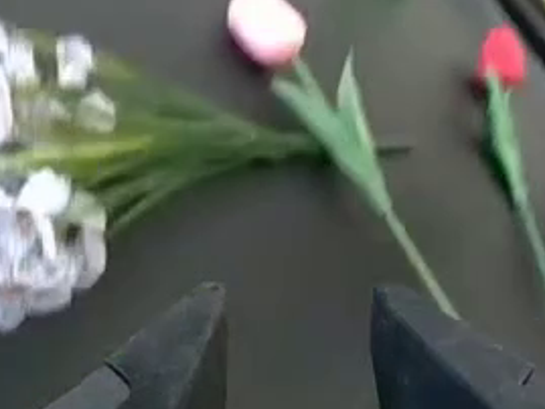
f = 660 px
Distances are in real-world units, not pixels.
As the crow flies, the spot at <11, 333> to the spot at <146, 146> is 0.092 meters.
From the lens, the spot at <438, 197> is about 0.420 meters away.
The depth of the spot at <501, 142> is 0.480 meters.
The real-world distance between the spot at <460, 278> and the spot at <515, 298> is approximately 0.047 meters.
Between the spot at <460, 278> and the spot at <146, 146>, the more distant from the lens is the spot at <460, 278>.
